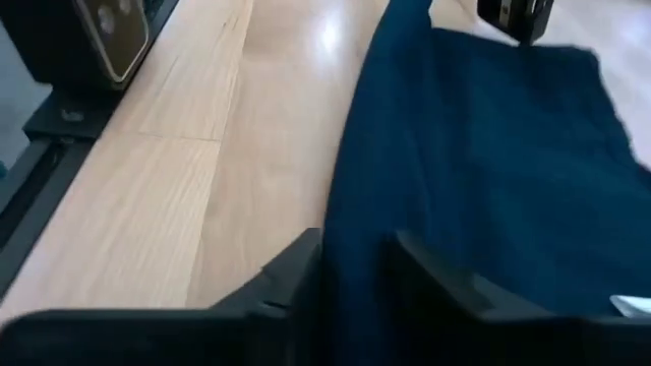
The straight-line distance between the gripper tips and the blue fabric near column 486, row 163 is 8.0 centimetres.
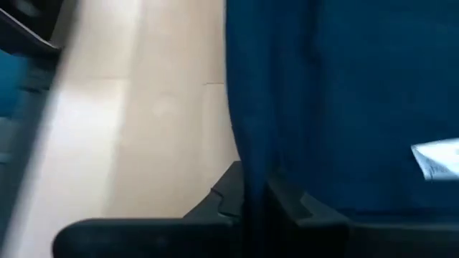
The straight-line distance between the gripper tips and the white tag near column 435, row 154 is 9.1 centimetres.
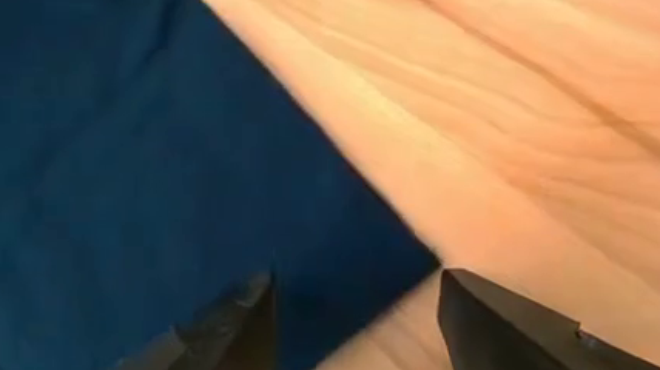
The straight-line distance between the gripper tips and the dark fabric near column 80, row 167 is 10.8 centimetres.
